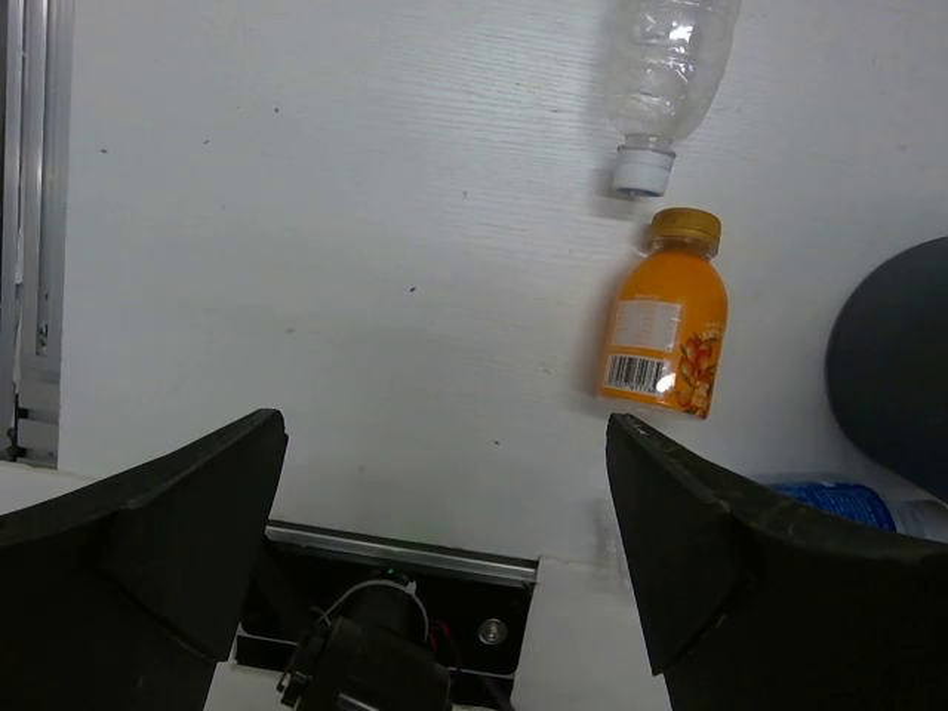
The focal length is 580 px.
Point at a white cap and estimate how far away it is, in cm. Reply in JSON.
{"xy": [643, 169], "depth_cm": 31.6}
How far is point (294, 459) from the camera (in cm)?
39.7
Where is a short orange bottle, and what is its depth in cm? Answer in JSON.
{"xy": [670, 314], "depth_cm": 31.0}
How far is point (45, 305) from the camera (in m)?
0.391
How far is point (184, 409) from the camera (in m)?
0.395
